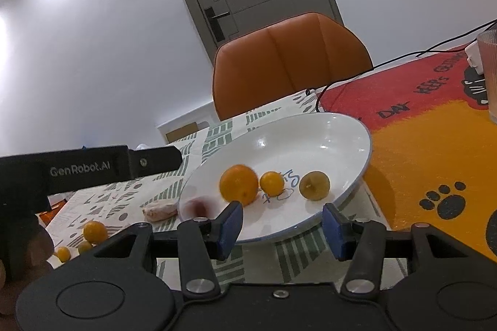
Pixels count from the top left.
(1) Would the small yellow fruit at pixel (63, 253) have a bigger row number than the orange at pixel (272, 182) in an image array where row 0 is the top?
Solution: Yes
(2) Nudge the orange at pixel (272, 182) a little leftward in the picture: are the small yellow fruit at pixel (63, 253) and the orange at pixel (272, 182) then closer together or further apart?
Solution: Closer together
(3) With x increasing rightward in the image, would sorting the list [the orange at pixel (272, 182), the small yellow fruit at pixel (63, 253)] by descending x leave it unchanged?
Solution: Yes
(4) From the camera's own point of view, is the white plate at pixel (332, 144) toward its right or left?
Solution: Right
